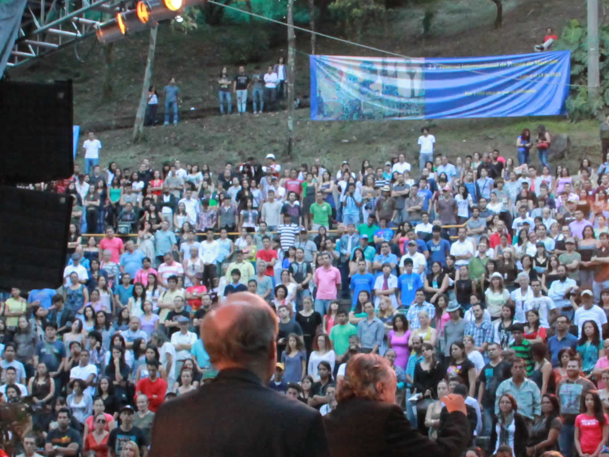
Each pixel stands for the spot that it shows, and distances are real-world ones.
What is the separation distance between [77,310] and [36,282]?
350 inches

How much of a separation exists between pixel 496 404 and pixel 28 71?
26.2 metres

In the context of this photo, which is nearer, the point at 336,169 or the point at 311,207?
the point at 311,207

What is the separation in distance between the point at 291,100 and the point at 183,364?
589 inches

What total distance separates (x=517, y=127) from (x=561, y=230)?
30.6ft

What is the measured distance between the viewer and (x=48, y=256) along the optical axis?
8.34 metres

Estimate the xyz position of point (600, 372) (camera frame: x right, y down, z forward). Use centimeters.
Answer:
(266, 129, 1050)

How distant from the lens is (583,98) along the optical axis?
25367 mm

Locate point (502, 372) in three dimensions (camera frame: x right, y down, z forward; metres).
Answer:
(1.94, 1.40, 11.45)

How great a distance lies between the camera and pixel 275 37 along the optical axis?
1421 inches

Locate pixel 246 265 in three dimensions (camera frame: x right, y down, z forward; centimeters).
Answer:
(-86, 56, 1783)

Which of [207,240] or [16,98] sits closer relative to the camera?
[16,98]

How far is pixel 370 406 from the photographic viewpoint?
11.4 ft

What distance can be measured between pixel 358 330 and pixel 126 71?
23058mm

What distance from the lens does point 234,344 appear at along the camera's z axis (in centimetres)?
299

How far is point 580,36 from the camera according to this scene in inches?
1072

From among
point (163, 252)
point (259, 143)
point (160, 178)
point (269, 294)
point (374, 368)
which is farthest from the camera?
point (259, 143)

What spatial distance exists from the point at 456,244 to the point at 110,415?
21.1 feet

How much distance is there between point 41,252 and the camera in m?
8.33

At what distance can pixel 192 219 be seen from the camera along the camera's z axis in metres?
21.4

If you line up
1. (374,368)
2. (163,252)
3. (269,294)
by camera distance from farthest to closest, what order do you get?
(163,252) → (269,294) → (374,368)

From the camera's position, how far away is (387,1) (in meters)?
35.3

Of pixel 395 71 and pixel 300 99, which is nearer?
pixel 395 71
